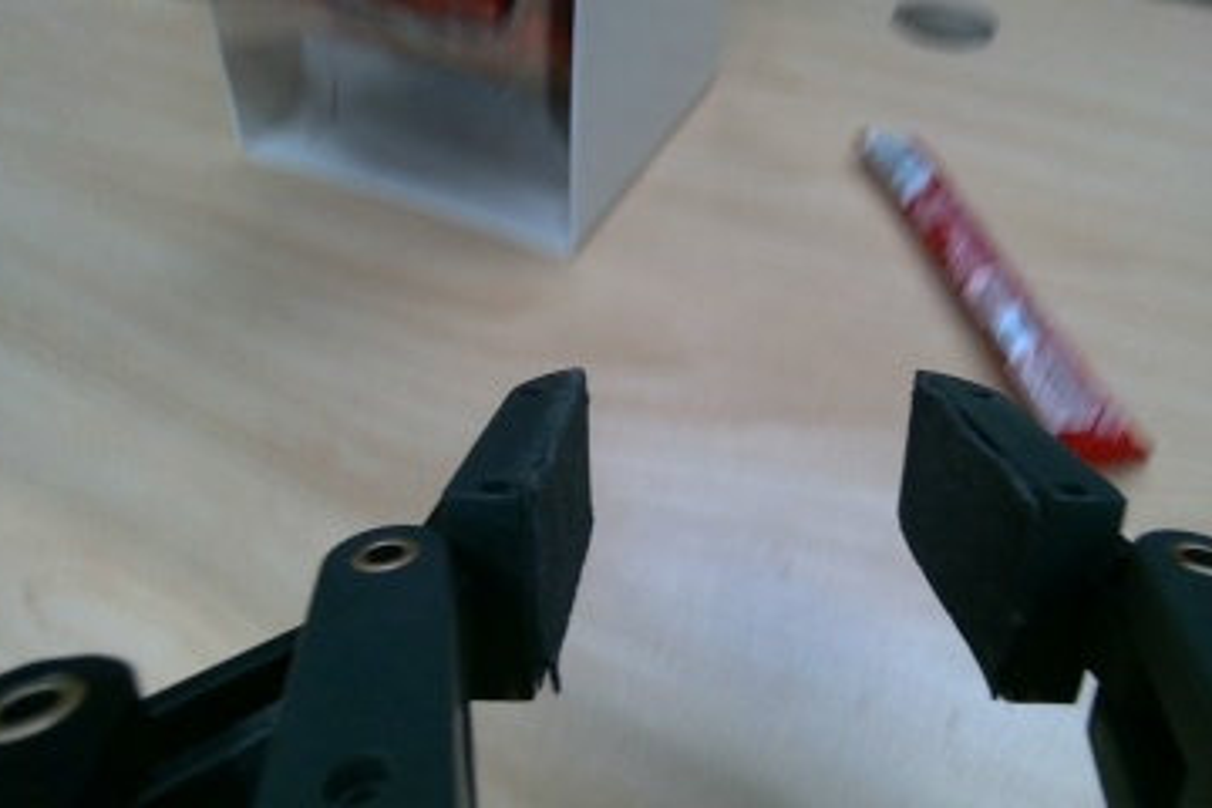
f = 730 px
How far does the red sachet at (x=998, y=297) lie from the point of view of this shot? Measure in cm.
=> I'd estimate 21.5 cm.
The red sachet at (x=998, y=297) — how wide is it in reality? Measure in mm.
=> The red sachet at (x=998, y=297): about 19 mm.
